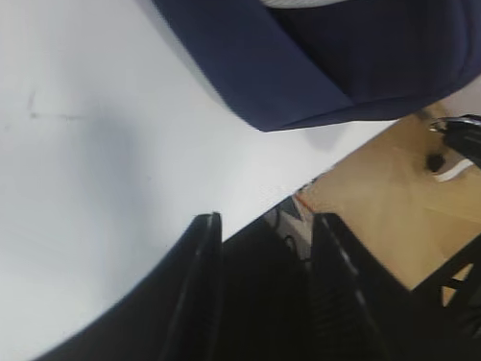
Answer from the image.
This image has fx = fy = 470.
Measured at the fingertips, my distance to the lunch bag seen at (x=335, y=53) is 13.9 cm.
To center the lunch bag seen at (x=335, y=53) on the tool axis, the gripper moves 3.5 cm right and 2.1 cm up.
